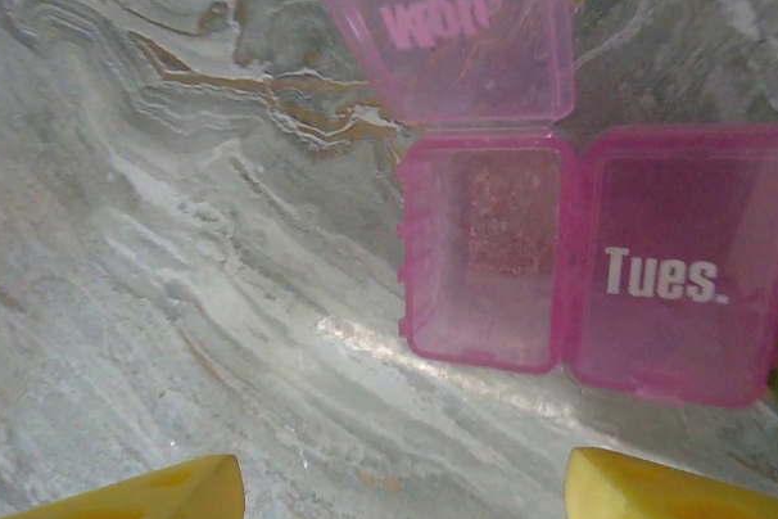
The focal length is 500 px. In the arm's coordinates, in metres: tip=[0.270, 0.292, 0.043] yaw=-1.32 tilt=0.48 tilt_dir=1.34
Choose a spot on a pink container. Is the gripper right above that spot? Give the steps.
Pink container: pixel (629, 262)
Spot straight below the gripper: (451, 412)
Offset right in the image ≈ 0.035 m
Offset up in the image ≈ 0.042 m
Image right, in the arm's axes = (cos(yaw), sin(yaw)) = (cos(-1.32), sin(-1.32)) = (0.248, -0.969)
Image up, in the arm's axes = (-sin(yaw), cos(yaw)) = (0.969, 0.248)
Move = offset right * image right + offset up * image up = 0.035 * (0.248, -0.969) + 0.042 * (0.969, 0.248) = (0.049, -0.023) m
New position = tip + move = (0.270, 0.292) + (0.049, -0.023) = (0.319, 0.269) m
Distance to move = sqrt(0.049^2 + (-0.023)^2) = 0.054 m
Lined up (within 0.02 m)? 0.054 >= 0.02, so no
